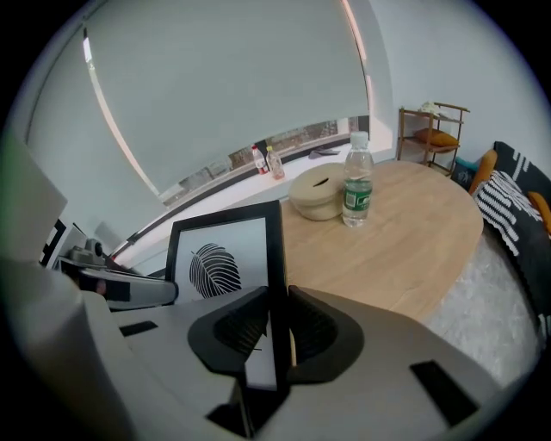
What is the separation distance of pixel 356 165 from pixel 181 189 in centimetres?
139.7

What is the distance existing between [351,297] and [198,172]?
1.330 m

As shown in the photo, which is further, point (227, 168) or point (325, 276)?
point (227, 168)

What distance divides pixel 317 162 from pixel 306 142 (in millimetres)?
389

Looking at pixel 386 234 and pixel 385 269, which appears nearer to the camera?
pixel 385 269

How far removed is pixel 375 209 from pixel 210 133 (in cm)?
101.7

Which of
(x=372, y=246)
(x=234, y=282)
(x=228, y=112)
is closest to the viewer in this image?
(x=234, y=282)

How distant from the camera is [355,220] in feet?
1.007

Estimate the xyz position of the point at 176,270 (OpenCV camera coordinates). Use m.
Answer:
(-0.121, 0.060, 0.131)

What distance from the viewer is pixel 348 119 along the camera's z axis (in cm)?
110.1

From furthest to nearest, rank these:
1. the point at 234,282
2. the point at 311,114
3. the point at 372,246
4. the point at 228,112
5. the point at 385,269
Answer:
1. the point at 311,114
2. the point at 228,112
3. the point at 372,246
4. the point at 385,269
5. the point at 234,282

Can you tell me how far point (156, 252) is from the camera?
907 mm

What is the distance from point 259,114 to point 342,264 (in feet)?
3.198

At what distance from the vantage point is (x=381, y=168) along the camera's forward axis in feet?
1.644

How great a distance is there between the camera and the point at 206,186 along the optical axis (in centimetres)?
113.3

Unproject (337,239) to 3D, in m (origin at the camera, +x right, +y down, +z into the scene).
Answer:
(0.162, 0.052, 0.331)

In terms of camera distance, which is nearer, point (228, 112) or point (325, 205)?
point (325, 205)

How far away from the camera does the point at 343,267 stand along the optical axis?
275 millimetres

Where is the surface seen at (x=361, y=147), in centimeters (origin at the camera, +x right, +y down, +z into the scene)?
(15.1, -13.1, 19.2)

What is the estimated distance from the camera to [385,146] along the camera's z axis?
2.878 ft

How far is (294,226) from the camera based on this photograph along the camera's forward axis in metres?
0.417

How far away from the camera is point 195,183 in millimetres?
1100

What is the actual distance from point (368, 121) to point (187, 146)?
157.0cm
